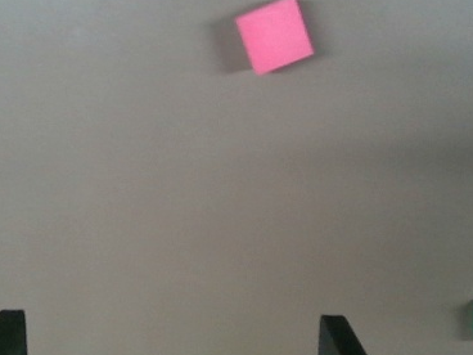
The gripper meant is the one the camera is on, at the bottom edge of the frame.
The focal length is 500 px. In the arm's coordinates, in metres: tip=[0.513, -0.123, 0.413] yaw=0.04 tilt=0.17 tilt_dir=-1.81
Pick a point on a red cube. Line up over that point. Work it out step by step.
Red cube: pixel (274, 36)
Going straight down, the gripper lands at: (212, 117)
Gap right in the picture: about 0.064 m
Gap up in the picture: about 0.091 m
Picture right, in the arm's axes = (cos(yaw), sin(yaw)) = (cos(0.04), sin(0.04)) = (0.999, 0.040)
Picture up, in the arm's axes = (-sin(yaw), cos(yaw)) = (-0.040, 0.999)
Move = gap right * picture right + gap up * picture up = 0.064 * (0.999, 0.040) + 0.091 * (-0.040, 0.999) = (0.060, 0.093) m
Target = tip + move = (0.513, -0.123) + (0.060, 0.093) = (0.573, -0.030) m
Distance to move = sqrt(0.060^2 + 0.093^2) = 0.111 m
Lined up already (within 0.02 m)? 0.111 >= 0.02, so no
